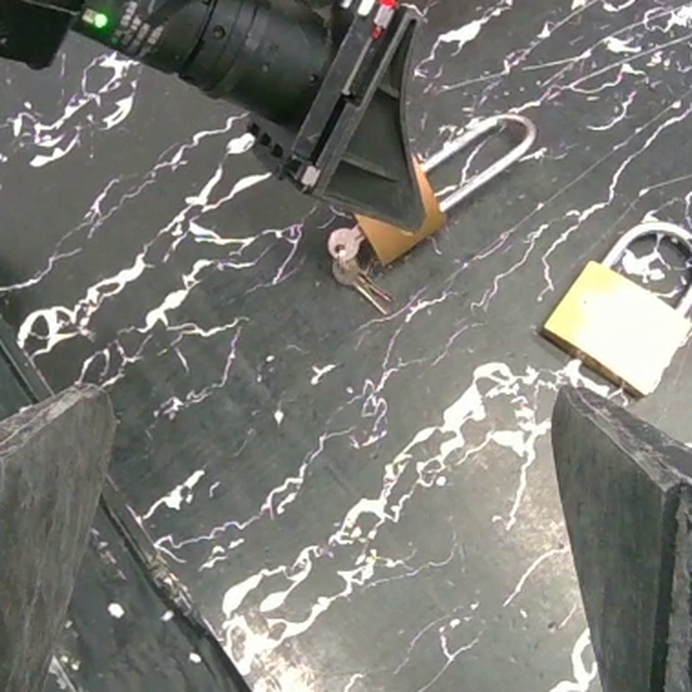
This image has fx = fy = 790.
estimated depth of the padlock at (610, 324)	0.441 metres
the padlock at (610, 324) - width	0.066 metres
